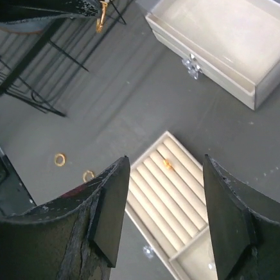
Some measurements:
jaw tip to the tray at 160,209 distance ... 10.3 in.
